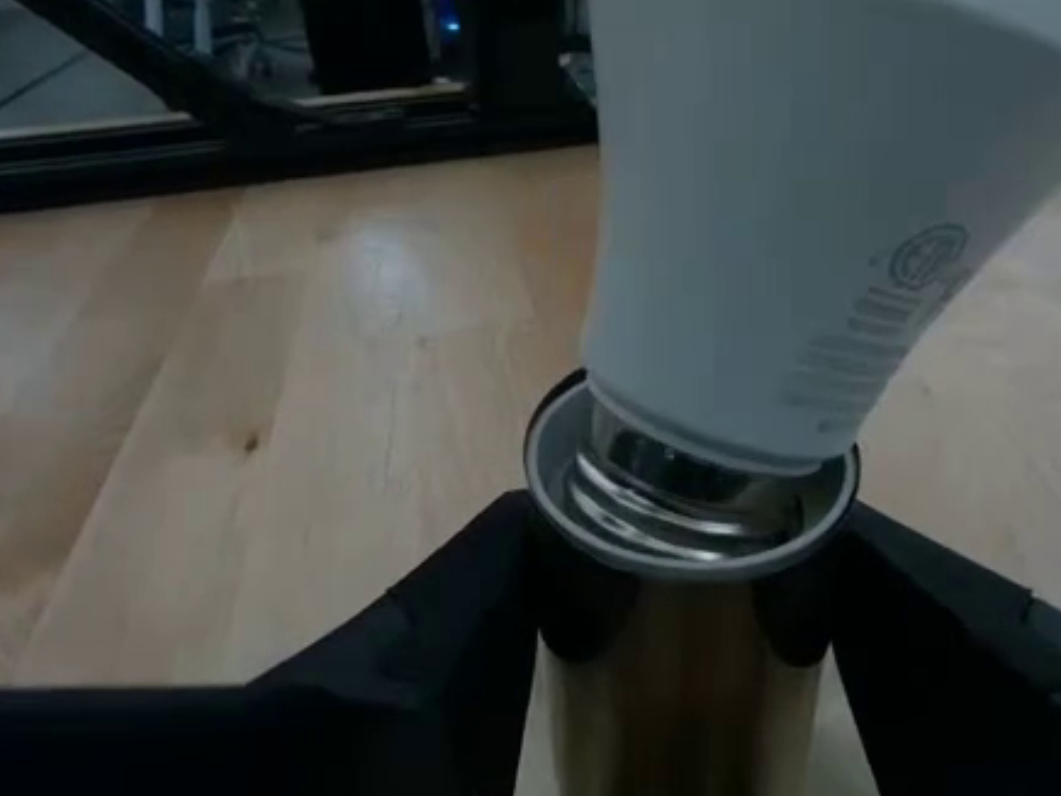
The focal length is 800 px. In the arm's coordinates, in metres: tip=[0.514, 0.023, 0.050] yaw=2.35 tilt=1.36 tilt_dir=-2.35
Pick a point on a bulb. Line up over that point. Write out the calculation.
Bulb: at (887, 166)
Going straight down, the gripper lands at: (678, 774)
Gap right in the picture ≈ 0.014 m
Gap up in the picture ≈ -0.024 m (as if seen from straight overhead; perspective puts the point's pixel above the landing spot)
Picture right, in the arm's axes = (cos(yaw), sin(yaw)) = (cos(2.35), sin(2.35)) = (-0.703, 0.711)
Picture up, in the arm's axes = (-sin(yaw), cos(yaw)) = (-0.711, -0.703)
Move = gap right * picture right + gap up * picture up = 0.014 * (-0.703, 0.711) + (-0.024) * (-0.711, -0.703) = (0.007, 0.027) m
Goal = tip + move = (0.514, 0.023) + (0.007, 0.027) = (0.521, 0.050) m
Distance to move = sqrt(0.007^2 + 0.027^2) = 0.028 m
Lined up to begin with (within 0.02 m)? 0.028 >= 0.02, so no
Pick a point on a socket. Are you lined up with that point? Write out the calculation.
Socket: at (685, 653)
Going straight down, the gripper lands at: (678, 774)
Gap right in the picture ≈ -0.001 m
Gap up in the picture ≈ -0.025 m (as if seen from straight overhead; perspective puts the point's pixel above the landing spot)
Picture right, in the arm's axes = (cos(yaw), sin(yaw)) = (cos(2.35), sin(2.35)) = (-0.703, 0.711)
Picture up, in the arm's axes = (-sin(yaw), cos(yaw)) = (-0.711, -0.703)
Move = gap right * picture right + gap up * picture up = -0.001 * (-0.703, 0.711) + (-0.025) * (-0.711, -0.703) = (0.018, 0.017) m
Goal = tip + move = (0.514, 0.023) + (0.018, 0.017) = (0.532, 0.040) m
Distance to move = sqrt(0.018^2 + 0.017^2) = 0.025 m
Lined up (within 0.02 m)? 0.025 >= 0.02, so no
